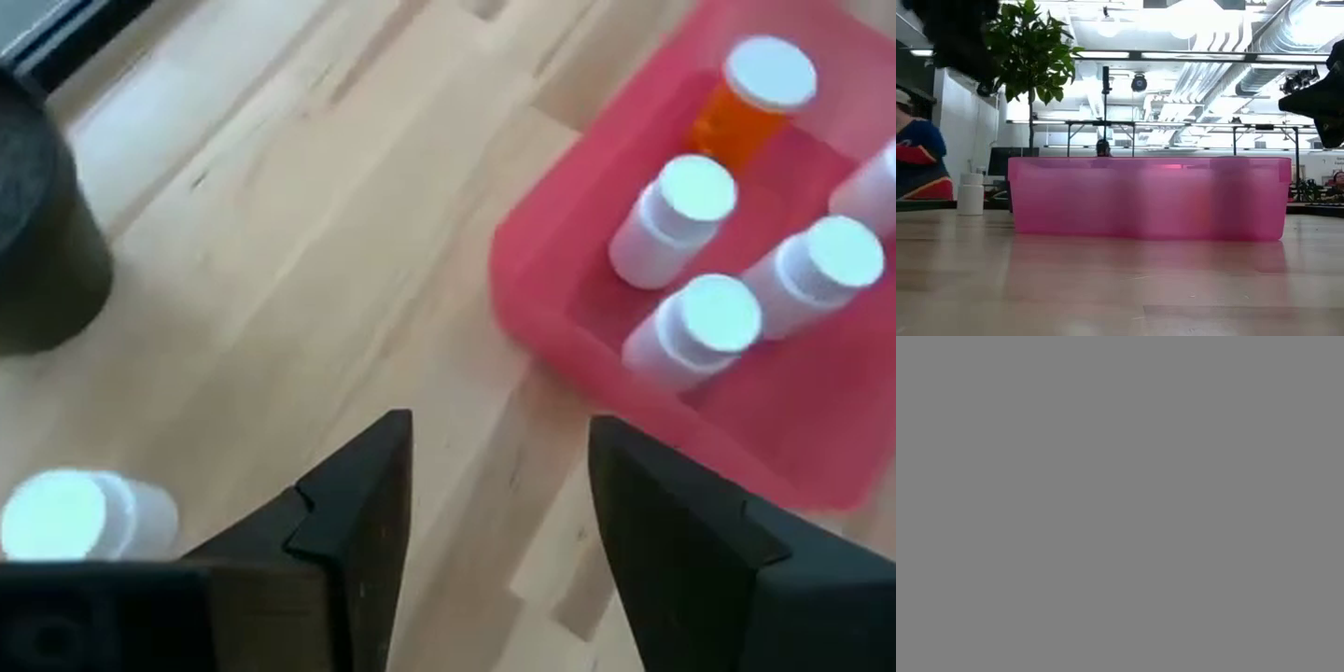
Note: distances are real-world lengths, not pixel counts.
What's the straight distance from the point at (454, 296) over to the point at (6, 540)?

8.6 inches

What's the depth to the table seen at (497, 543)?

11.2 inches

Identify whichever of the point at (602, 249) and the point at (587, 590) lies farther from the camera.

the point at (602, 249)

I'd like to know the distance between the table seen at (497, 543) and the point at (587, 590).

1.8 inches

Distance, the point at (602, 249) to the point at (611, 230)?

0.5 inches

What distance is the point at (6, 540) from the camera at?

8.2 inches

